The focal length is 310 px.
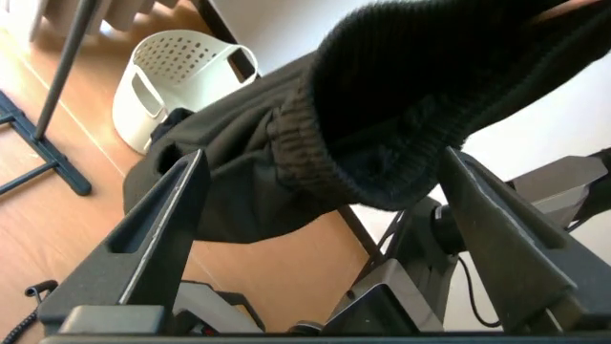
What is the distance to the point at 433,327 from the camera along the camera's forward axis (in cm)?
44.8

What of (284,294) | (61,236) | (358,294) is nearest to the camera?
(358,294)

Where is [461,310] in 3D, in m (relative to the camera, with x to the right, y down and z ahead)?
(0.796, 0.680, 1.527)

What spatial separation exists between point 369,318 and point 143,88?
83.7 centimetres

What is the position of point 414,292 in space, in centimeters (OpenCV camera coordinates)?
(16.6, 17.5, 45.2)

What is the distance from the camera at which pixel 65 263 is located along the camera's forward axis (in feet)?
2.817

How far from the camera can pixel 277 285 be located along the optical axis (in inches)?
51.48

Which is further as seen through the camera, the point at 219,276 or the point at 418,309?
the point at 219,276

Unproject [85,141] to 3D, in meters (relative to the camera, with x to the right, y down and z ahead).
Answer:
(-0.698, -0.101, 0.998)

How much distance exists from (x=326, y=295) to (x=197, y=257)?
0.664 meters

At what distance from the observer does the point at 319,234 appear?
1.589 meters

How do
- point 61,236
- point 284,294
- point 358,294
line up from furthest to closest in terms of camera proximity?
point 284,294, point 61,236, point 358,294

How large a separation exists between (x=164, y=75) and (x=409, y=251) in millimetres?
1065

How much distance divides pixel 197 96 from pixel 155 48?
0.842 feet

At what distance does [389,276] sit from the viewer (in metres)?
0.435

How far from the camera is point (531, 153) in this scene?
1135mm

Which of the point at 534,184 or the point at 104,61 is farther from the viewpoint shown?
the point at 104,61

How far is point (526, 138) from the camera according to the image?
1.117 m

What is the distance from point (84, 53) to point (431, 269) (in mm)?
1282

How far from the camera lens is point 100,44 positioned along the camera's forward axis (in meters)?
1.144

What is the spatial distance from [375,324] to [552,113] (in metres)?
1.059

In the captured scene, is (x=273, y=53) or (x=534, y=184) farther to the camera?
(x=273, y=53)

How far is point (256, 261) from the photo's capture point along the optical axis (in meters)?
1.281
